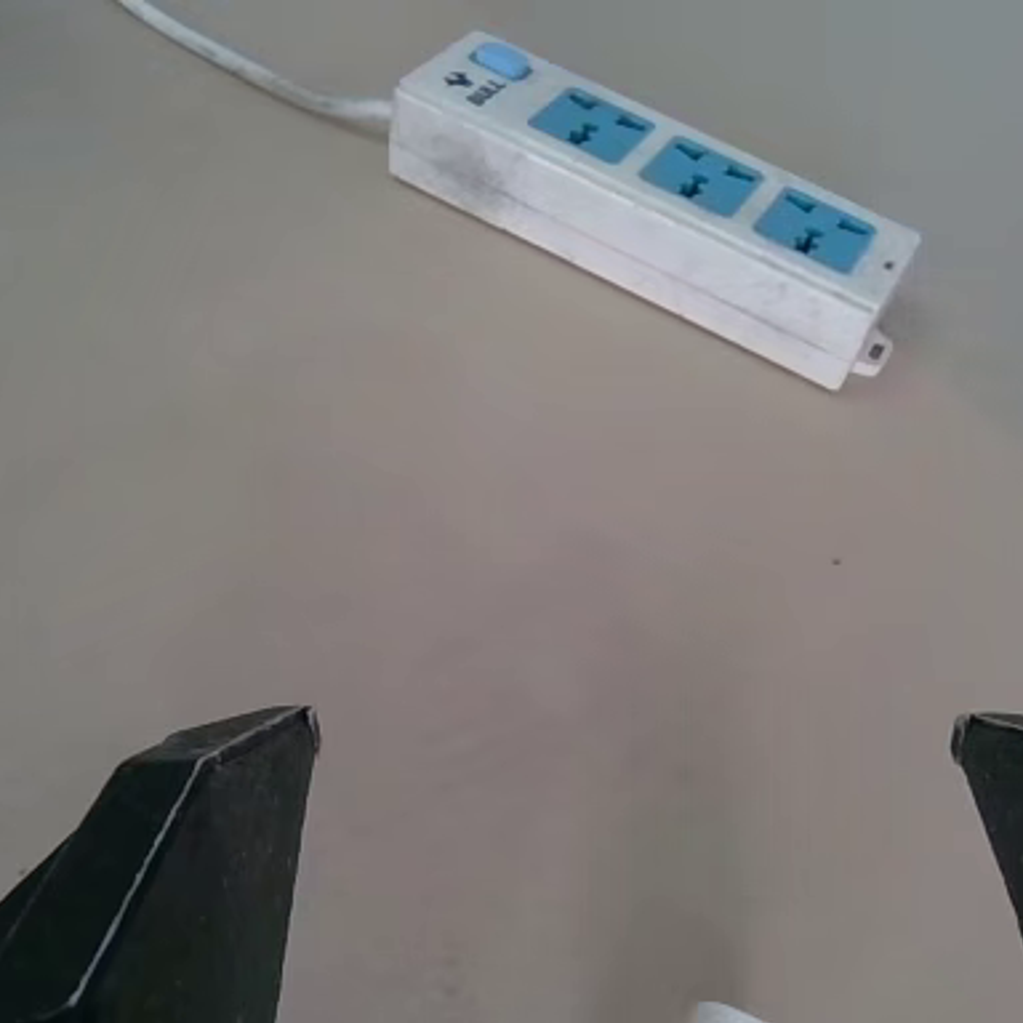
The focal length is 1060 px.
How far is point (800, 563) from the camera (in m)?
0.305
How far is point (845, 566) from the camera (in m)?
0.309
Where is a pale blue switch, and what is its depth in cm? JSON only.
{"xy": [502, 59], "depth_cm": 34.8}
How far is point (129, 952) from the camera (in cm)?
6.1
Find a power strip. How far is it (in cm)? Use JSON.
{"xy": [672, 214], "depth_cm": 32.0}
